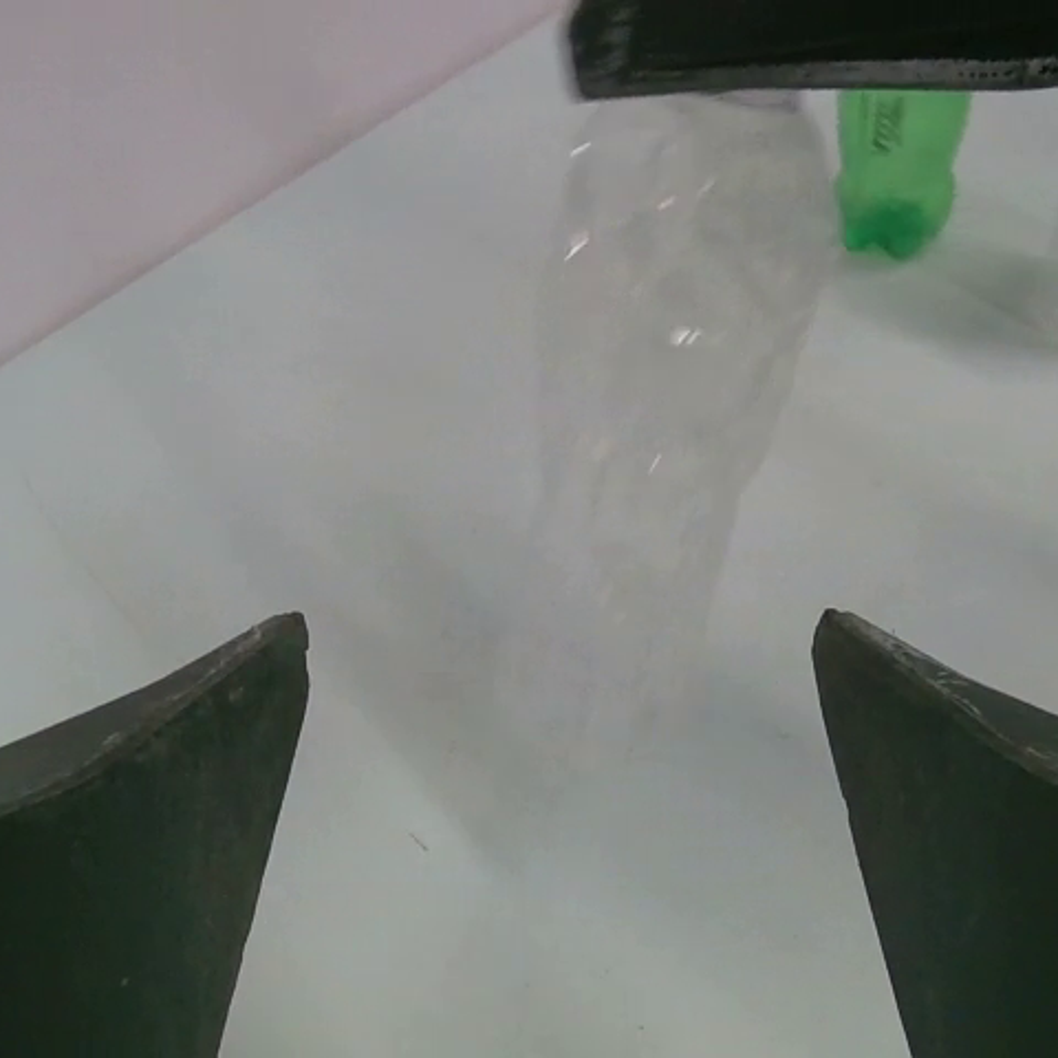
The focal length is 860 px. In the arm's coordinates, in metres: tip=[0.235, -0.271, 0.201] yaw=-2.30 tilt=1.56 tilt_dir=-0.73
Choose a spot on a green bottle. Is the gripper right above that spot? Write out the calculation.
Green bottle: at (900, 137)
Where the gripper would land: (663, 923)
Error right in the image ≈ 0.144 m
Error up in the image ≈ 0.321 m
Image right, in the arm's axes = (cos(yaw), sin(yaw)) = (cos(-2.30), sin(-2.30)) = (-0.666, -0.746)
Image up, in the arm's axes = (-sin(yaw), cos(yaw)) = (0.746, -0.666)
Move = error right × image right + error up × image up = 0.144 × (-0.666, -0.746) + 0.321 × (0.746, -0.666) = (0.144, -0.321) m
Goal = tip + move = (0.235, -0.271) + (0.144, -0.321) = (0.379, -0.592) m
Length of the move = √(0.144² + (-0.321)²) = 0.352 m
Lined up (within 0.02 m)? 0.352 ≥ 0.02, so no
